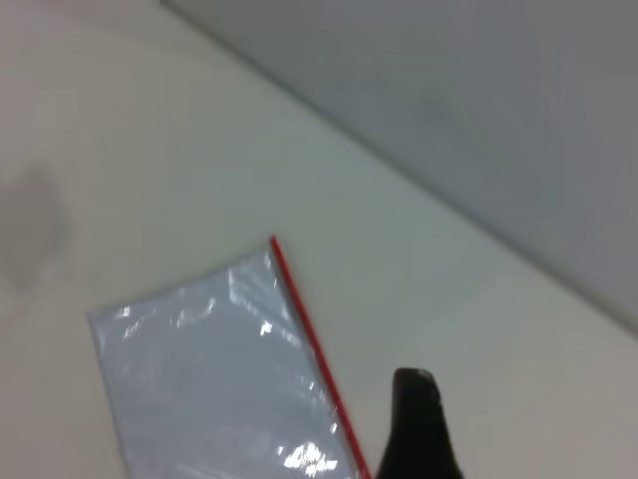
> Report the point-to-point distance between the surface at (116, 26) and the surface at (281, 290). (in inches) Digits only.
18.9
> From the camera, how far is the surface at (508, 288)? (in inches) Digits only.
29.1
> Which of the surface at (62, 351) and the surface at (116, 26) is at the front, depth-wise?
surface at (62, 351)
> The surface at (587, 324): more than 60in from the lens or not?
no
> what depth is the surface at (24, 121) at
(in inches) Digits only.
31.9
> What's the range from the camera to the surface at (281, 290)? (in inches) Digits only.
28.5
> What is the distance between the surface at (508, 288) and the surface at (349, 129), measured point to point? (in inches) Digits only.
11.4
